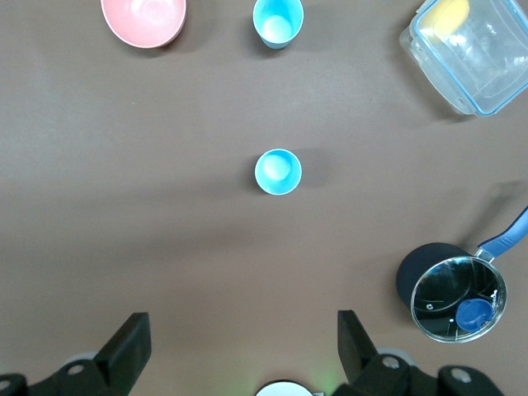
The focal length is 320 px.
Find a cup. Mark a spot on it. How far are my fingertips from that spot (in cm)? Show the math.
Where the fingertips would meet: pixel (245, 315), depth: about 16.4 cm
Cup: pixel (277, 18), depth: about 54.6 cm
Ahead = object depth - fingertip depth = 54.6 - 16.4 = 38.2 cm
Right of the fingertips: about 3.1 cm
Down from the fingertips: about -37.1 cm
Straight-line distance = sqrt(ahead^2 + right^2 + down^2) = sqrt(38.2^2 + 3.1^2 + (-37.1)^2) = 53.3 cm
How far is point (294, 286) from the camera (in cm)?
66.0
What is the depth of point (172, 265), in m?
0.654
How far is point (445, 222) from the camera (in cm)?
62.3
